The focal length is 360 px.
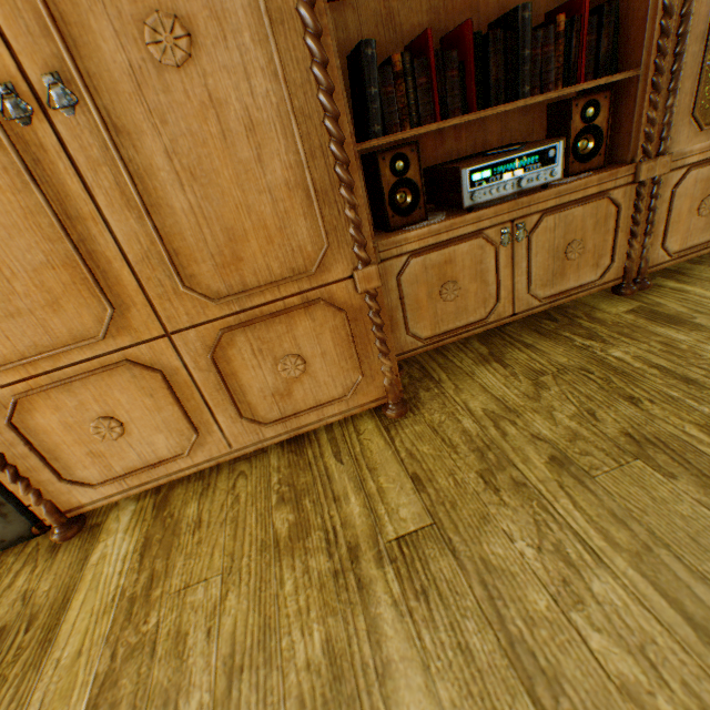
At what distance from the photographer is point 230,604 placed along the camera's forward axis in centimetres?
95

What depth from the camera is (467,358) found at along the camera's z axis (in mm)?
1658

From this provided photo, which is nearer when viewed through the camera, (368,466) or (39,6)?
(39,6)

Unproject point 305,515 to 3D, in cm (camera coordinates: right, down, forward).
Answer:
(-16, 51, 113)

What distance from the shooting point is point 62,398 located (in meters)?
1.09

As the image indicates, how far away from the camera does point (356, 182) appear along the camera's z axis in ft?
3.42

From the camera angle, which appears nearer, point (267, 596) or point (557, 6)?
point (267, 596)

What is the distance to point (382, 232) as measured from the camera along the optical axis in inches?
60.5

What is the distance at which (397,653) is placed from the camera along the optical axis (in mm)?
771

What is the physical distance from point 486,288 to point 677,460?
0.92m

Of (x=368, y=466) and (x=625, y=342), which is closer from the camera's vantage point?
(x=368, y=466)

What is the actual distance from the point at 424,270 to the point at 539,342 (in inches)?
25.5

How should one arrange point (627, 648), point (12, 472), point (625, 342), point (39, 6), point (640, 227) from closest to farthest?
1. point (627, 648)
2. point (39, 6)
3. point (12, 472)
4. point (625, 342)
5. point (640, 227)

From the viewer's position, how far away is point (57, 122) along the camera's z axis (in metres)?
0.82

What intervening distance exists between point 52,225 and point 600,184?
199cm

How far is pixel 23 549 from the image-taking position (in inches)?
50.4

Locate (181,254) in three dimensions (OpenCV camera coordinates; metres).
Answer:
(-0.49, -0.28, 1.01)

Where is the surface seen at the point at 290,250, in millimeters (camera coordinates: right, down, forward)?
(-197, -318, 1076)

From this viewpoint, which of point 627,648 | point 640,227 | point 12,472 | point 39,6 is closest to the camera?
point 627,648

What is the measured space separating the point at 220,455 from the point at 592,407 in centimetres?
135

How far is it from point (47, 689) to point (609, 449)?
5.35 feet

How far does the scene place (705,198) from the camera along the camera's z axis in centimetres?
171

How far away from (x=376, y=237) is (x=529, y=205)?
2.18ft
